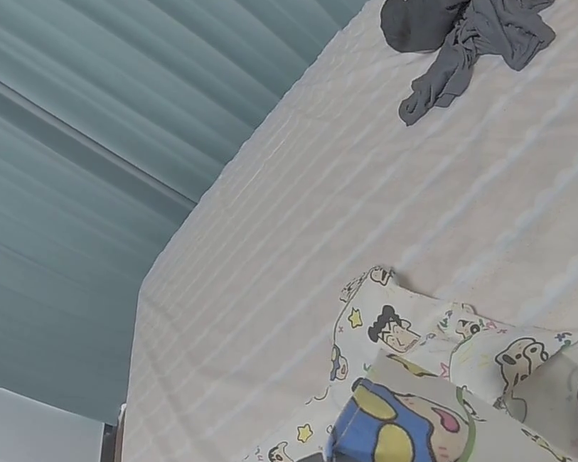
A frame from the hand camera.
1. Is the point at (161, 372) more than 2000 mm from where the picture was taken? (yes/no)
no
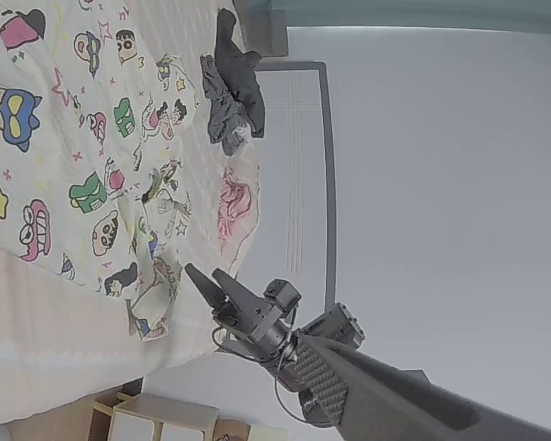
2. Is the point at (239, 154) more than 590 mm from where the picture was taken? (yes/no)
yes
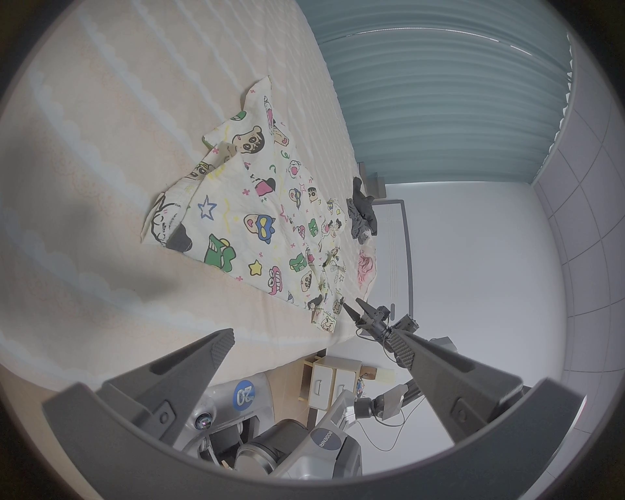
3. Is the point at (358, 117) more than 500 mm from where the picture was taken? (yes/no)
yes
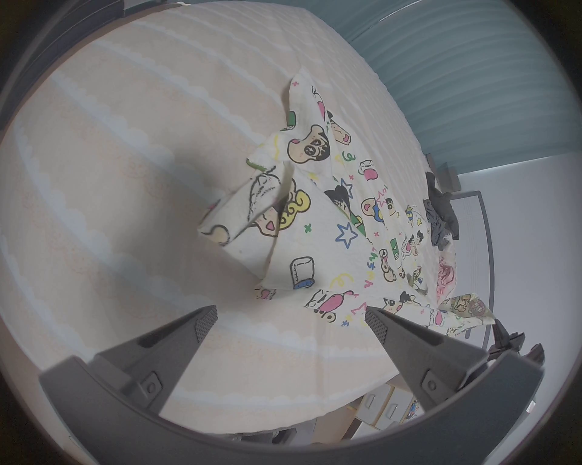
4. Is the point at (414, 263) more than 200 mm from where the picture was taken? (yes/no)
yes
